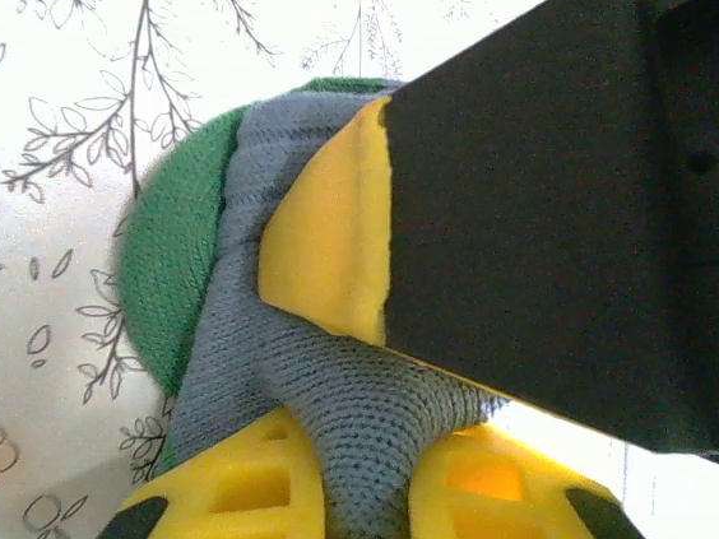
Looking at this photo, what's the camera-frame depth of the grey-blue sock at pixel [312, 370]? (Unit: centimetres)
About 7.7 cm.
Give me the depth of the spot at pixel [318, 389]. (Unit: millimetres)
About 75 mm.
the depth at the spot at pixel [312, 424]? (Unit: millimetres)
About 74 mm.
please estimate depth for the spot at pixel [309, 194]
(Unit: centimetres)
About 8.1 cm.
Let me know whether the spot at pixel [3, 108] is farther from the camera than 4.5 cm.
Yes.
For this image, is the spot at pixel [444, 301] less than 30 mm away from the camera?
No.
